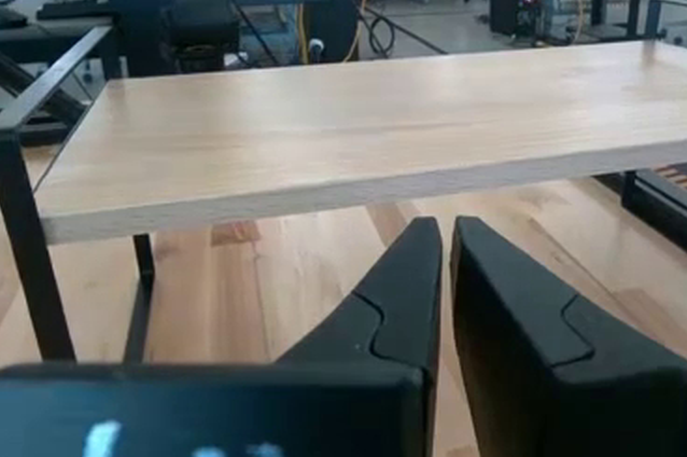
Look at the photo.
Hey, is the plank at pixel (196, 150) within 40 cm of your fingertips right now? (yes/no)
Yes.
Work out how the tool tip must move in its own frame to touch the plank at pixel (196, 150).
Left by 9.8 cm, down by 4.7 cm and forward by 16.7 cm.
